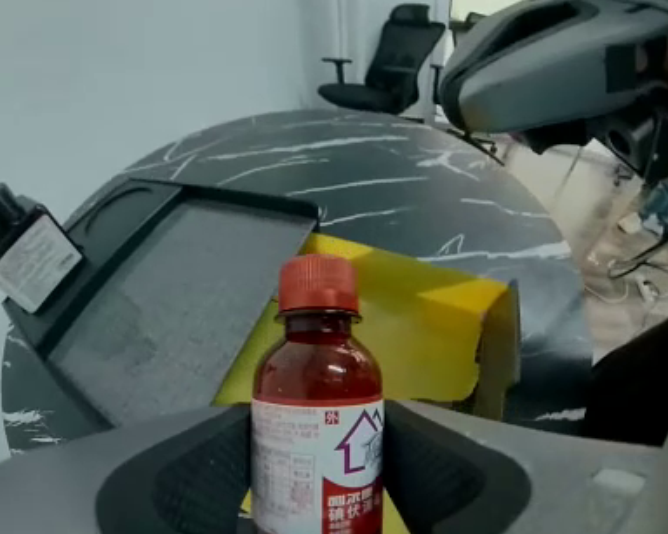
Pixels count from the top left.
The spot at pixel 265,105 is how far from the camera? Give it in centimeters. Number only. 131.3
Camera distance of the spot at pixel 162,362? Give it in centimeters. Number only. 13.6
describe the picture A gripper holds a reddish-brown bottle with a printed label above a dark marbled table, with a tray and a yellow box behind it and a chair in the background.
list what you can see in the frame A red-capped bottle, a dark tray, a yellow open box, a dark bottle with a white label, a marbled table, an office chair and some robot hardware.
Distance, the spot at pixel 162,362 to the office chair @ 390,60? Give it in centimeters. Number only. 214.2
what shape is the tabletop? It's rounded, with a curved edge.
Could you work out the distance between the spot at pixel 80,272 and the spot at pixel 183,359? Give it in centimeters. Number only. 13.4
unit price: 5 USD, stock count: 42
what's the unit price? The unit price is 5 USD.
